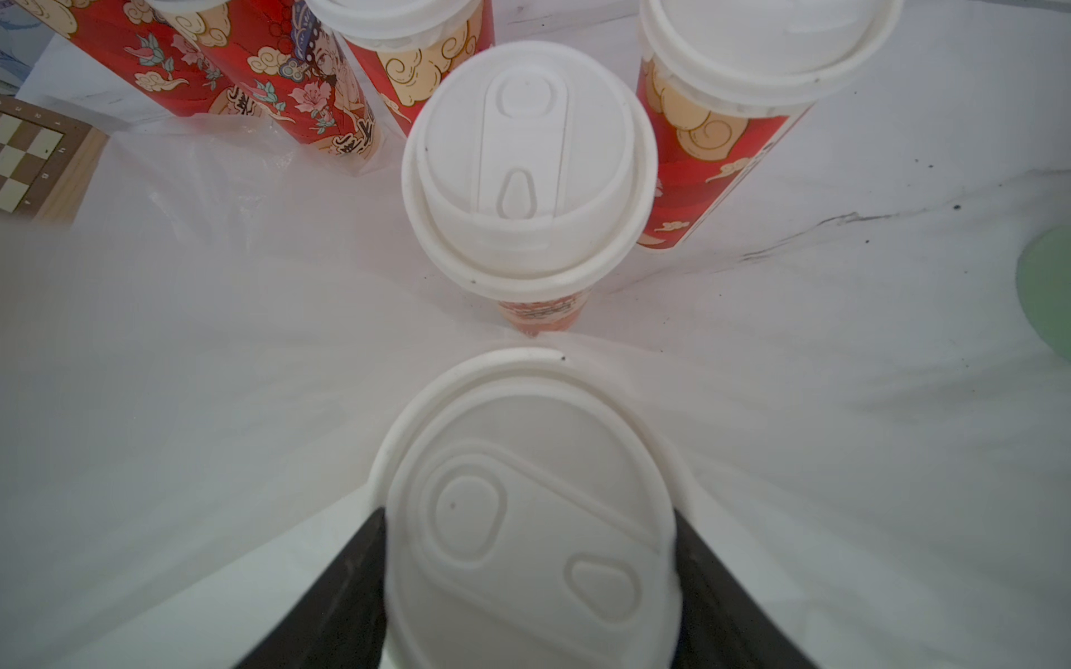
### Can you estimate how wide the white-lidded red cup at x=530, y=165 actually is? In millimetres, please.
81 mm

